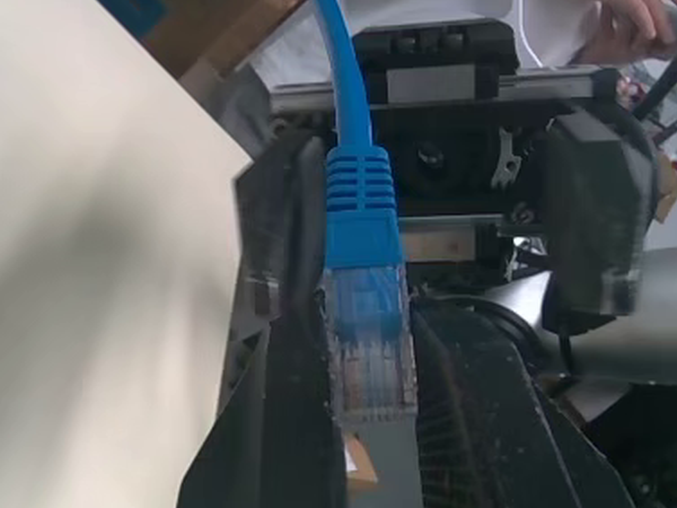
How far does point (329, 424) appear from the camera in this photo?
0.231ft

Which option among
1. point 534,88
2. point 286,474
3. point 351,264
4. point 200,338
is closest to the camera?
point 286,474

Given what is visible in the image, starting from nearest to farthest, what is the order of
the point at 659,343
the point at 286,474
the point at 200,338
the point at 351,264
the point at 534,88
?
the point at 286,474 → the point at 351,264 → the point at 534,88 → the point at 659,343 → the point at 200,338

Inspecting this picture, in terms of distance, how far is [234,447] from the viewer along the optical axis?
6.8 cm

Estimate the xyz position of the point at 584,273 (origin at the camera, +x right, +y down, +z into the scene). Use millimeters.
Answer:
(44, 4, 128)

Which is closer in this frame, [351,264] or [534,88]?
[351,264]

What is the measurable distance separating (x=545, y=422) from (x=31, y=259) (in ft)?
1.040

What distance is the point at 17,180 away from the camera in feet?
1.202

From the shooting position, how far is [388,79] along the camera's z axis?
0.168 metres

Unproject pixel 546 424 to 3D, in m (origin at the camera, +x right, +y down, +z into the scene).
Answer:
(0.020, 0.016, 0.069)

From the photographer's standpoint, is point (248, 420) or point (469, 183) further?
point (469, 183)

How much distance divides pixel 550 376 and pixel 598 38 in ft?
2.045

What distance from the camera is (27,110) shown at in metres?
0.416

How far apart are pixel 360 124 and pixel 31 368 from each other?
0.232 meters

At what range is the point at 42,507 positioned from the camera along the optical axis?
25.4cm

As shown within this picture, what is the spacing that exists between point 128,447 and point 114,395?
0.088 ft

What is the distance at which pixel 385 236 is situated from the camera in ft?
0.338

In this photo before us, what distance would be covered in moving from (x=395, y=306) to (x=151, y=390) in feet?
0.938

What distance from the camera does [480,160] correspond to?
172 millimetres

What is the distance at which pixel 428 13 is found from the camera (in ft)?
0.554

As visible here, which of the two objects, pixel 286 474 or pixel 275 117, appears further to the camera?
pixel 275 117

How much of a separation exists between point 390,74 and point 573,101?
42 millimetres

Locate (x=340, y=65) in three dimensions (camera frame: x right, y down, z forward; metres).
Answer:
(0.000, -0.032, 0.119)
